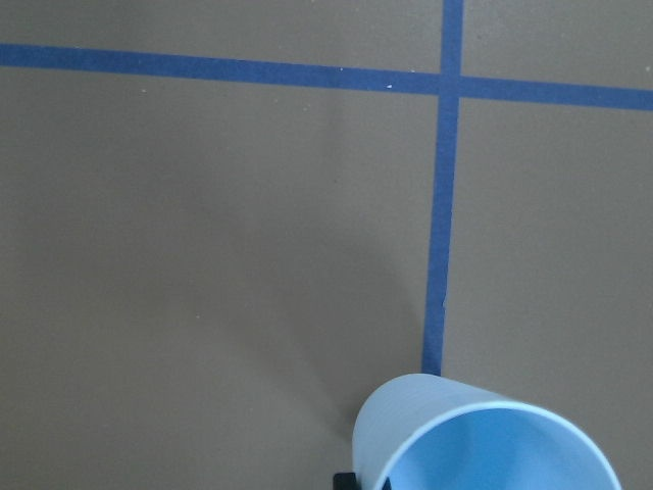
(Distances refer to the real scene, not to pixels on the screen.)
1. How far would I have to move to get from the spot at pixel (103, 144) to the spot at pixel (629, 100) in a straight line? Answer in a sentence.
In the real scene, the spot at pixel (103, 144) and the spot at pixel (629, 100) are separated by 25.1 centimetres, point to point.
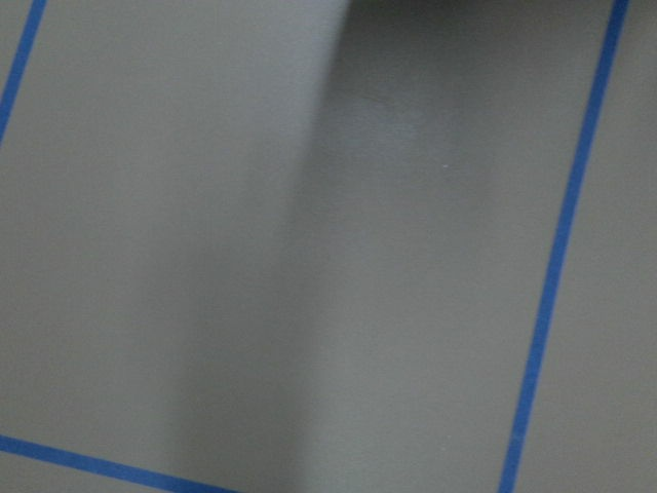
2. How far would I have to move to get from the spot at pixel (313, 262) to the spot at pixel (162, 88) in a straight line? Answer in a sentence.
In the real scene, the spot at pixel (313, 262) and the spot at pixel (162, 88) are separated by 16.4 centimetres, point to point.
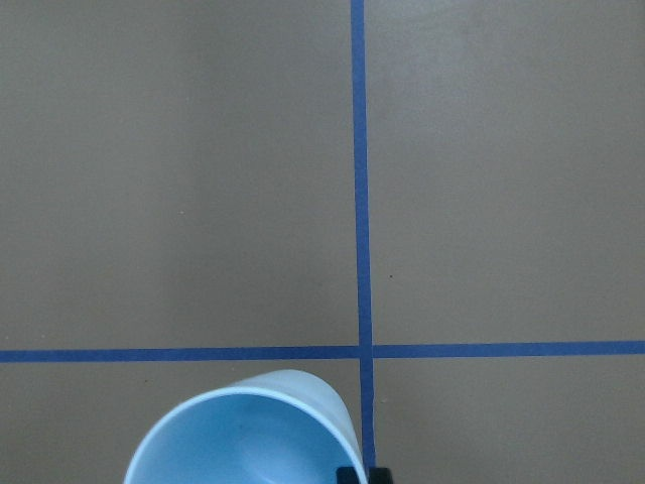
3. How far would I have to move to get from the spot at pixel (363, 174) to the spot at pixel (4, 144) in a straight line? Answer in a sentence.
In the real scene, the spot at pixel (363, 174) and the spot at pixel (4, 144) are separated by 29.6 centimetres, point to point.
